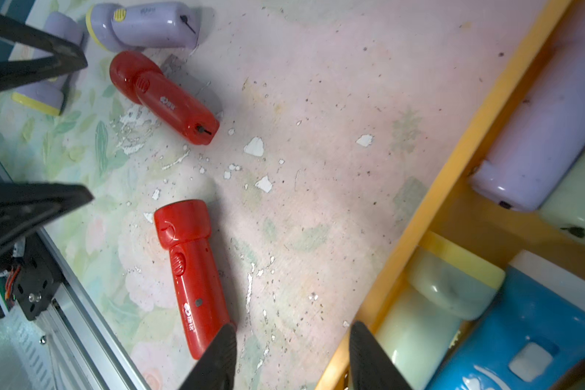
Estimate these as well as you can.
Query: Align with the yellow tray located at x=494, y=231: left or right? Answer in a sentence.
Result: To line up with the yellow tray located at x=494, y=231, the gripper must shift right.
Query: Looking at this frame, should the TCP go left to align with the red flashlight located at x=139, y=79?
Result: Yep
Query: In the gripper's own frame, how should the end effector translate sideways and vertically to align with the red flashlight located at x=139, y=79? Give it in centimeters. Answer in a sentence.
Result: To center the red flashlight located at x=139, y=79 on the tool axis, the gripper moves 14.5 cm to the left and 7.1 cm up.
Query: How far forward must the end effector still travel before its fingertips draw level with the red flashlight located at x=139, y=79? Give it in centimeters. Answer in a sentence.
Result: Counting only the direction the gripper points, the red flashlight located at x=139, y=79 is ahead of the jaw tips by 19.8 cm.
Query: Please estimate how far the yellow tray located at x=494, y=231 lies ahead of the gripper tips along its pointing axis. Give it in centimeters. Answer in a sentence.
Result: The yellow tray located at x=494, y=231 lies ahead of the gripper tips, along the gripper axis, by 7.5 cm.
